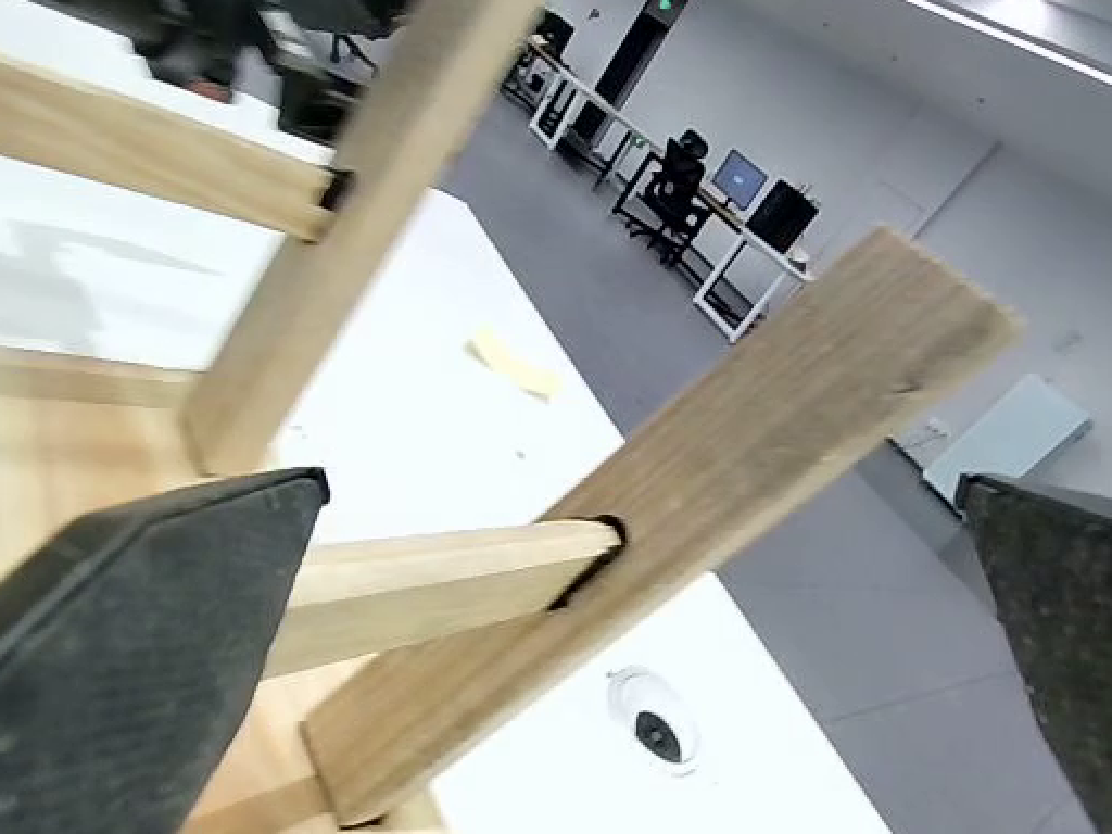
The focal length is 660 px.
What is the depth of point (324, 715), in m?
0.21
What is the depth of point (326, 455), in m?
0.33
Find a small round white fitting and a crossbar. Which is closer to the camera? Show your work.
Small round white fitting: at (650, 726), depth: about 31.9 cm
Crossbar: at (444, 567), depth: about 13.9 cm
Depths: 13.9 < 31.9
Closer: crossbar
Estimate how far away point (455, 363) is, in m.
0.49
